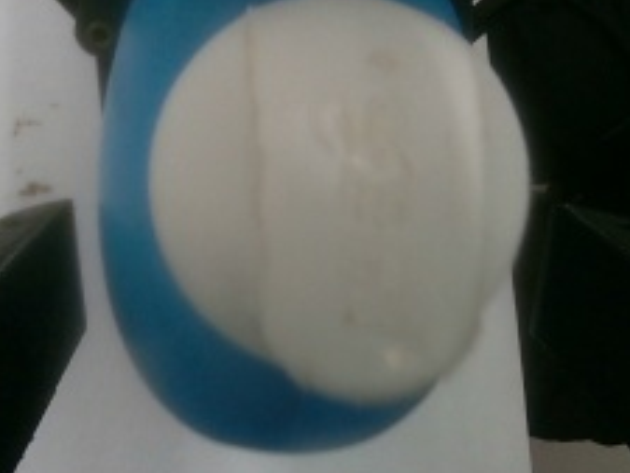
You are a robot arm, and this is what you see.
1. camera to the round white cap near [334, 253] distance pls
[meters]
approximately 0.074 m
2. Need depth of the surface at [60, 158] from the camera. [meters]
approximately 0.294 m
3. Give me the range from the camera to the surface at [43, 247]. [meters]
approximately 0.087 m
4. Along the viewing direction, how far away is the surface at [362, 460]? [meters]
approximately 0.316 m
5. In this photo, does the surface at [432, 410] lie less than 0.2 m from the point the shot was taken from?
no
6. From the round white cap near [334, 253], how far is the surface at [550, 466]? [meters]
approximately 1.158 m
